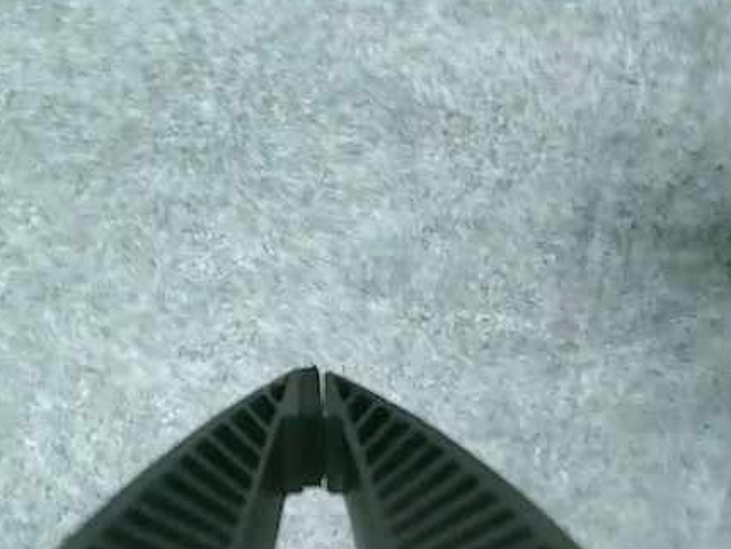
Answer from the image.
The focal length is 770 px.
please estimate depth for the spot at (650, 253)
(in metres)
0.208

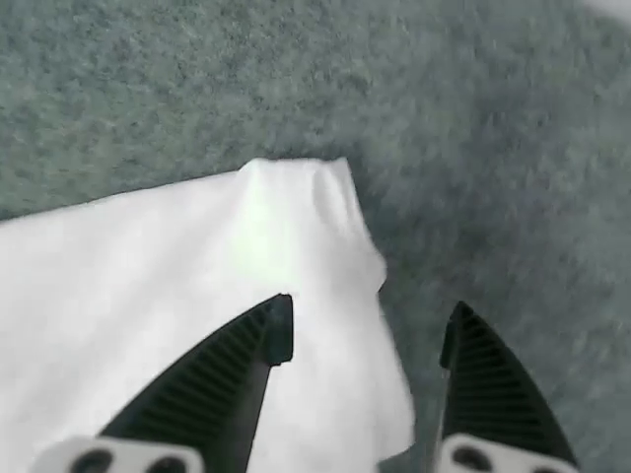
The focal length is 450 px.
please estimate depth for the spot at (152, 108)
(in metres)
0.198

